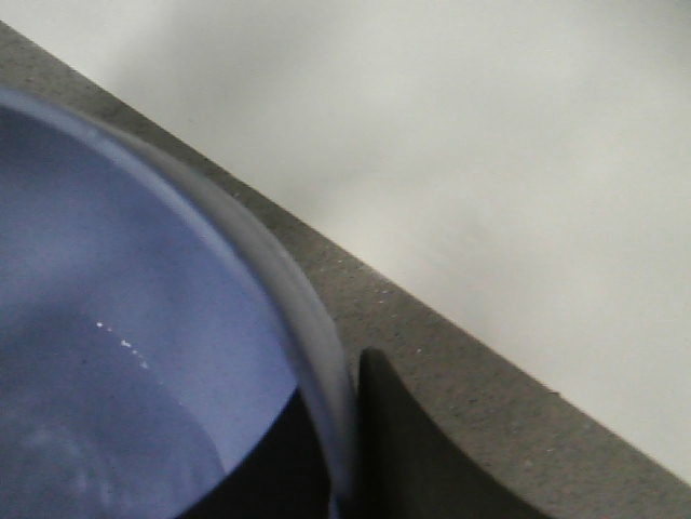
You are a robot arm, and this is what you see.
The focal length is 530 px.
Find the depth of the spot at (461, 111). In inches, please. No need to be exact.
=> Approximately 11 inches.
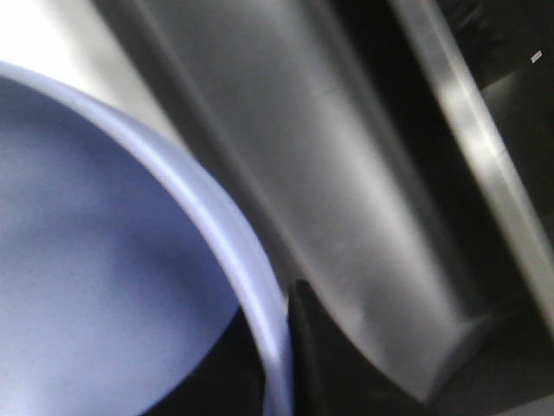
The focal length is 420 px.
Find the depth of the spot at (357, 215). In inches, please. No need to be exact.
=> Approximately 11 inches.
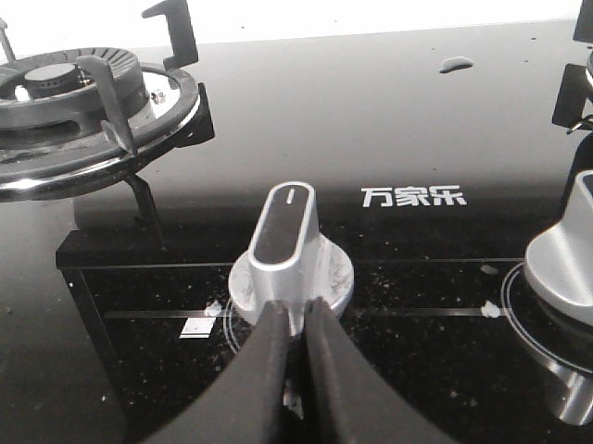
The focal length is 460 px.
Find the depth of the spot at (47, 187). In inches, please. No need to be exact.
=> Approximately 10 inches.
